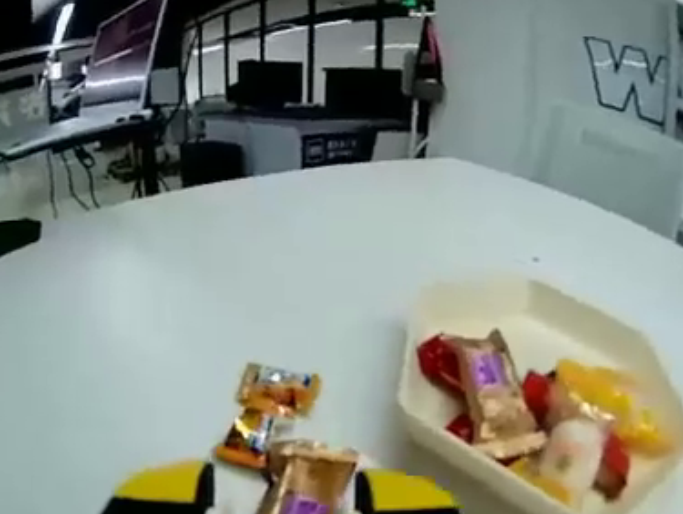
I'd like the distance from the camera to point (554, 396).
Around 15.7 centimetres.
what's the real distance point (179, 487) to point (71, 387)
Around 15.9 centimetres.
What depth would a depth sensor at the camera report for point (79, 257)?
Around 33.2 centimetres.
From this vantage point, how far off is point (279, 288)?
Around 31.0 centimetres.
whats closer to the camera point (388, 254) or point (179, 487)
Point (179, 487).
